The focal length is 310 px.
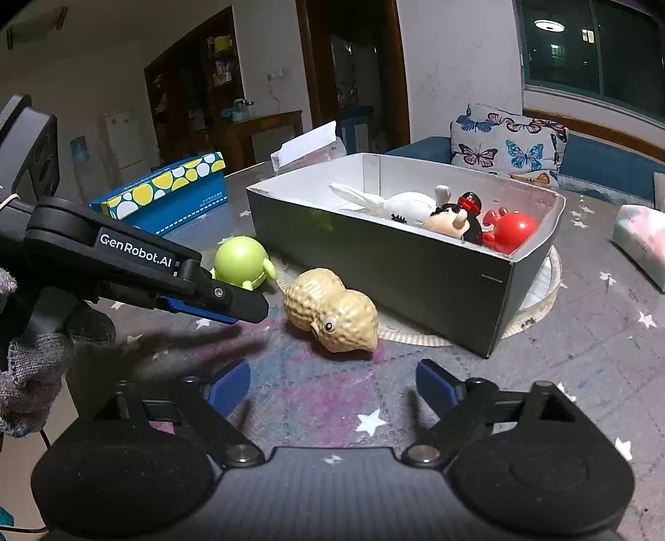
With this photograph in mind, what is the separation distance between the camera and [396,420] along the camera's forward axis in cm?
15.6

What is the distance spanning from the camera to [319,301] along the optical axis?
197 millimetres

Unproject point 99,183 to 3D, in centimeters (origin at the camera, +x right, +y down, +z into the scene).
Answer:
(-326.1, -147.6, 322.8)

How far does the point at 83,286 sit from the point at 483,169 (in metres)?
1.64

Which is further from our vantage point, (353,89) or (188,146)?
(353,89)

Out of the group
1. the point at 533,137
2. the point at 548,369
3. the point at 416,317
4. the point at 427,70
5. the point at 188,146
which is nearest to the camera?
the point at 548,369

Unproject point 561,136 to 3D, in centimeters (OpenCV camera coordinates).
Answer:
(120.1, -79.6, 113.6)

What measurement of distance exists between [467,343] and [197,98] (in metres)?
4.39

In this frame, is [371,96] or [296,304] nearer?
[296,304]

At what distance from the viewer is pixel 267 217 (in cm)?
30.5

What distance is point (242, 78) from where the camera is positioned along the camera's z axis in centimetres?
242.0

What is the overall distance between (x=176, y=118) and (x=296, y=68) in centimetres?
230.7

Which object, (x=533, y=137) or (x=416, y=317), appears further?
(x=533, y=137)

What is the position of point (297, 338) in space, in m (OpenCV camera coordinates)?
(-0.025, 0.036, 0.219)

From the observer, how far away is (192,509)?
1.49 inches

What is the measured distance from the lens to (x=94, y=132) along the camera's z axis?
2888 millimetres

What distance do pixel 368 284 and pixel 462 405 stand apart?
6.46 inches

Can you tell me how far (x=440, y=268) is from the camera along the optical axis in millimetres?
177

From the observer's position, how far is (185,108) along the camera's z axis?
340.2cm

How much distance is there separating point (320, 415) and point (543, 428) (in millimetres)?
130

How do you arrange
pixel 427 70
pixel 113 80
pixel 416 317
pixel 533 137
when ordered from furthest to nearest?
1. pixel 113 80
2. pixel 427 70
3. pixel 533 137
4. pixel 416 317

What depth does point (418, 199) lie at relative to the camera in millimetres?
293

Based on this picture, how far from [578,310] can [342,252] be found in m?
0.21
